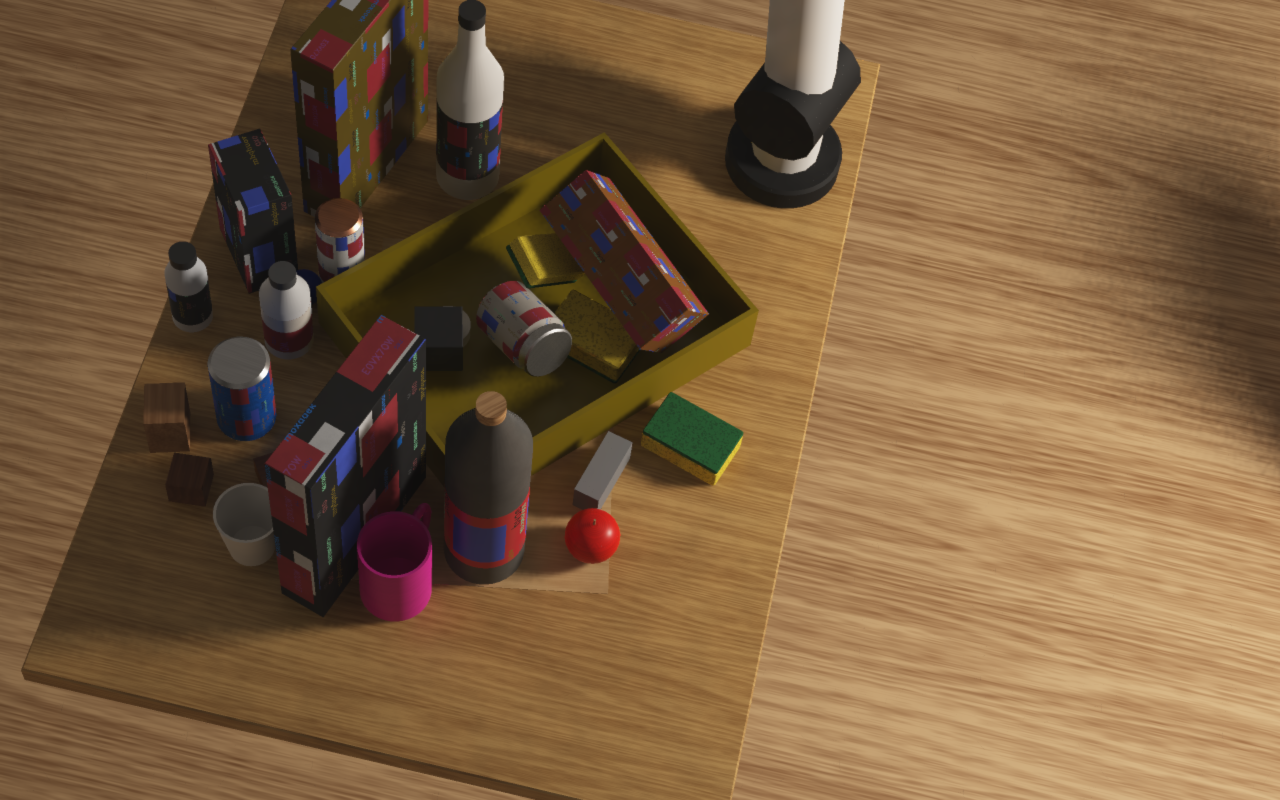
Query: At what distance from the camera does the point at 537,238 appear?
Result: About 2.50 meters.
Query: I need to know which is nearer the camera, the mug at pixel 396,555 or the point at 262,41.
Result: The mug at pixel 396,555.
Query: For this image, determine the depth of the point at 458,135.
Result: About 2.52 meters.
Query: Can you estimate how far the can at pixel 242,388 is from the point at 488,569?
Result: About 0.33 meters.
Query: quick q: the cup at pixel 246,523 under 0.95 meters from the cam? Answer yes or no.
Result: No.
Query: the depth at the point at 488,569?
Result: About 2.34 meters.
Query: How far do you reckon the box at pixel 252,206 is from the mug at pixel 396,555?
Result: About 0.41 meters.
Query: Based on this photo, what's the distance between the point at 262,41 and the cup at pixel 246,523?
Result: About 1.73 meters.
